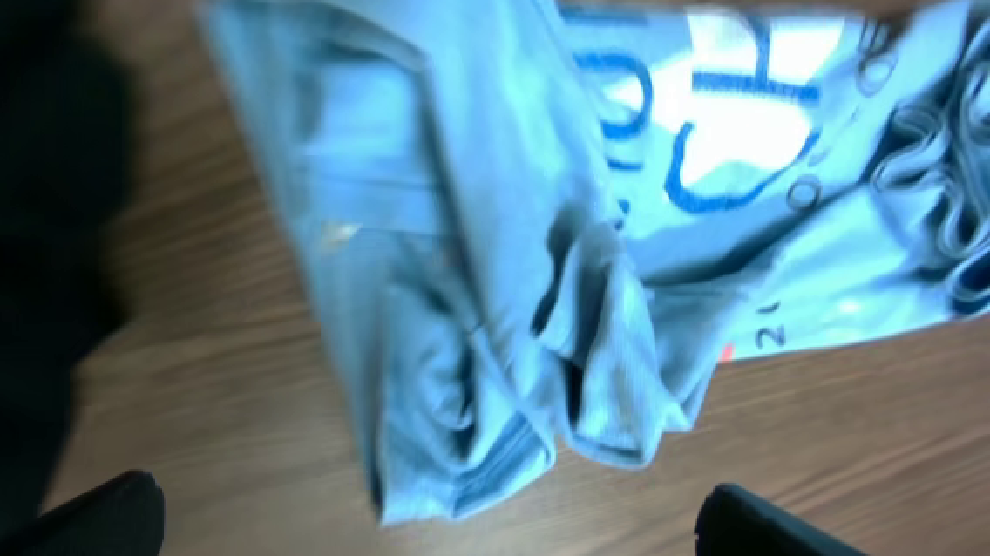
Q: What advance is still needed to bring the fingertips level with the gathered blue cloth at [609, 197]?
A: 12.2 cm.
Q: to point at the gathered blue cloth at [609, 197] how must the gripper move in left right and up down
A: 6.2 cm right and 1.8 cm up, roughly.
